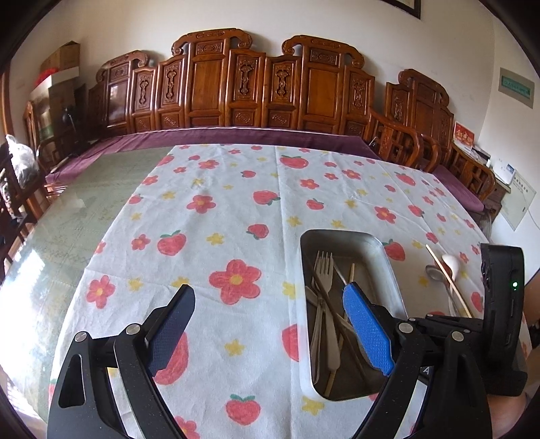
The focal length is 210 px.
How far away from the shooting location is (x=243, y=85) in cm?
102.1

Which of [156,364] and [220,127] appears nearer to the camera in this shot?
[156,364]

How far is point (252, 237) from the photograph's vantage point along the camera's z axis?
330 millimetres

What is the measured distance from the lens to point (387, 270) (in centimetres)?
23.8

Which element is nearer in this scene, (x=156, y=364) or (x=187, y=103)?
(x=156, y=364)

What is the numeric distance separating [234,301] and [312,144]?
922mm

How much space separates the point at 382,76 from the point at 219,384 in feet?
5.439

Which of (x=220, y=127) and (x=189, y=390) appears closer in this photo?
(x=189, y=390)

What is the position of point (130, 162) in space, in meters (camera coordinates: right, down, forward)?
(-0.442, -0.213, 0.524)

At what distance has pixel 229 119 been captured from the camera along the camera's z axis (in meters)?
1.125

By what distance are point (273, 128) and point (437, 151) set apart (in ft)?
2.970

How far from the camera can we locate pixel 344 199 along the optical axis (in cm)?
43.4

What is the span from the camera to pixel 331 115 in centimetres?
110.9

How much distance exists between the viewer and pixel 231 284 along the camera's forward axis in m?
0.266

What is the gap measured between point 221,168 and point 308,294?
0.374 m

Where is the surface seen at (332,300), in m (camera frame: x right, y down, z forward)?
(0.082, 0.093, 0.254)

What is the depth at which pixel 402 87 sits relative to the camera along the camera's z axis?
0.955 metres

